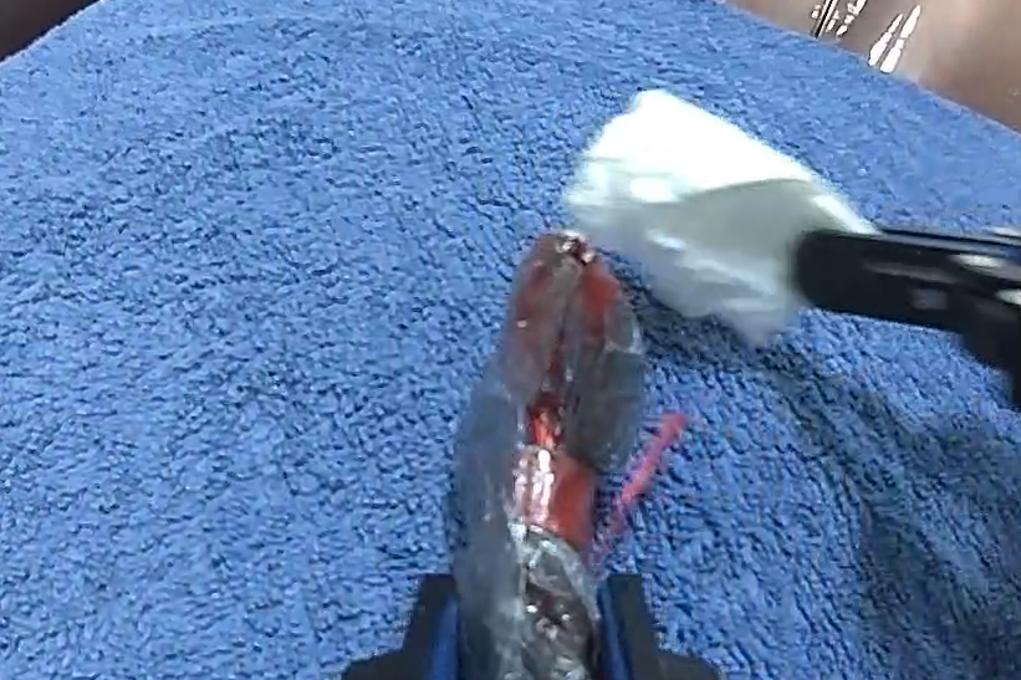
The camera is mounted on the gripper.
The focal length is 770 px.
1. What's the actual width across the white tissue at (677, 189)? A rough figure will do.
about 6 centimeters
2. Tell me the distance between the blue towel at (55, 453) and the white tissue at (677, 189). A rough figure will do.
about 14 centimeters
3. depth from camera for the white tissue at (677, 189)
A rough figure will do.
about 17 centimeters
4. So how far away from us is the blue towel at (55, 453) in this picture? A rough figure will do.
about 13 centimeters
